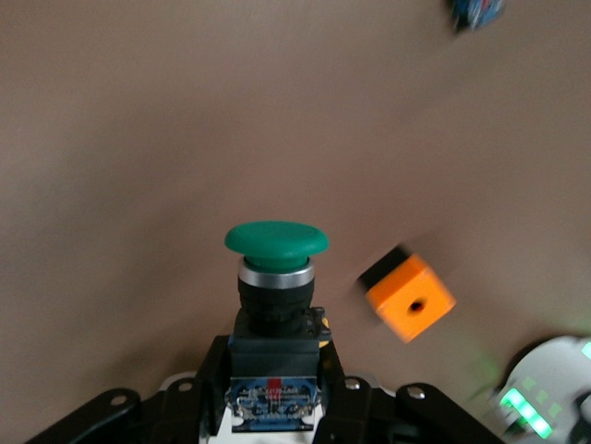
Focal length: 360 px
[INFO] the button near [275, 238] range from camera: 13 cm
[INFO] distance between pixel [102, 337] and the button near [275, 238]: 38 cm
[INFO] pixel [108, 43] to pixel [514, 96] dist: 42 cm
